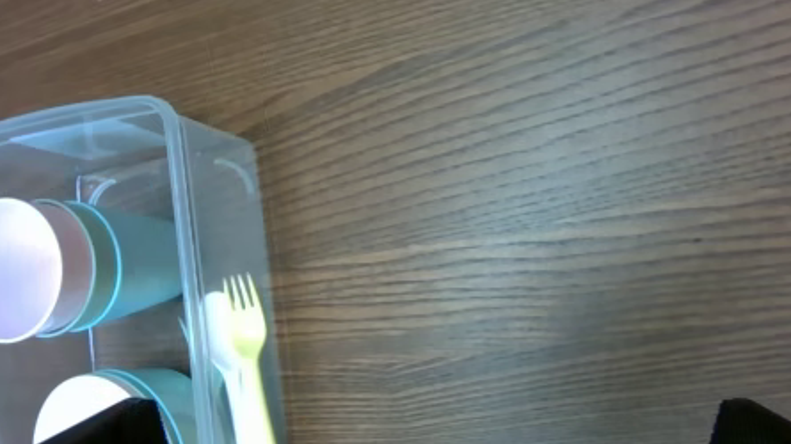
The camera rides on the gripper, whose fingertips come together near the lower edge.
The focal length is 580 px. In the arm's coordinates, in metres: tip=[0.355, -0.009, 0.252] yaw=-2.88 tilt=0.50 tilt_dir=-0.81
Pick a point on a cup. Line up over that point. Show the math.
Cup: pixel (20, 261)
Going straight down, the gripper lands at: (541, 284)
Error right in the image: about -0.256 m
Error up in the image: about 0.014 m
Image right, in the arm's axes = (cos(yaw), sin(yaw)) = (cos(-2.88), sin(-2.88)) = (-0.966, -0.259)
Image up, in the arm's axes = (-sin(yaw), cos(yaw)) = (0.259, -0.966)
Move = error right * image right + error up * image up = -0.256 * (-0.966, -0.259) + 0.014 * (0.259, -0.966) = (0.251, 0.053) m
New position = tip + move = (0.355, -0.009) + (0.251, 0.053) = (0.606, 0.044) m
Distance to move = sqrt(0.251^2 + 0.053^2) = 0.257 m
Lined up to begin with (within 0.02 m)? 0.257 >= 0.02, so no
